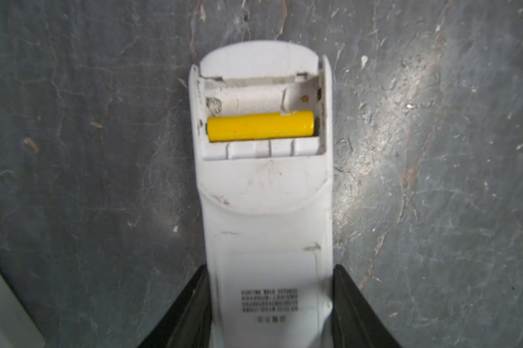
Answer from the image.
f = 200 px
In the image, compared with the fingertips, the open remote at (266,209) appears higher.
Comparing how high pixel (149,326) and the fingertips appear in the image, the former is lower.
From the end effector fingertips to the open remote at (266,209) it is 38 millimeters.
